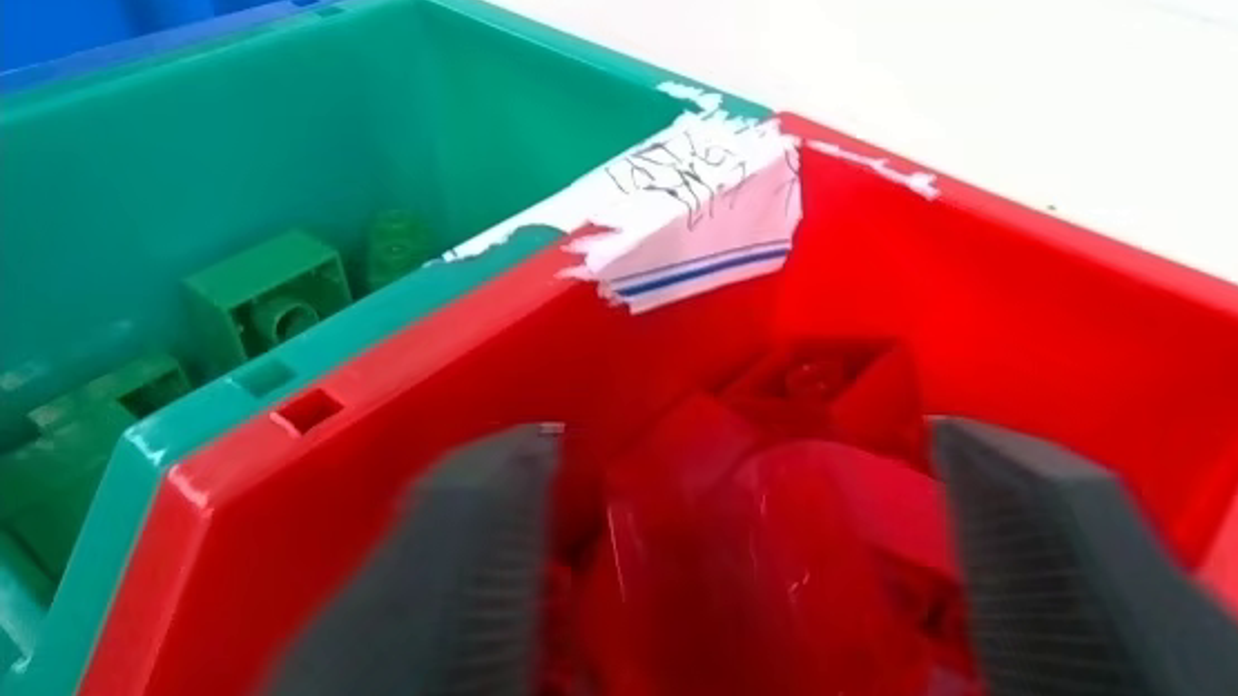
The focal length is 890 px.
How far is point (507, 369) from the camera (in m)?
0.14
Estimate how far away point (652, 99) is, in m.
0.20
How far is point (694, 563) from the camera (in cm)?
15.0
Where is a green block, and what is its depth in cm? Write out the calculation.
Location: (275, 288)
Opposite edges: (200, 327), (341, 260)
Span in the image = sqrt((341 - 200)^2 + (327 - 260)^2) = 156 px
Real span: about 3.7 cm
Depth = focal length * real span / span in the image = 890 * 3.7 / 156 = 21.1 cm
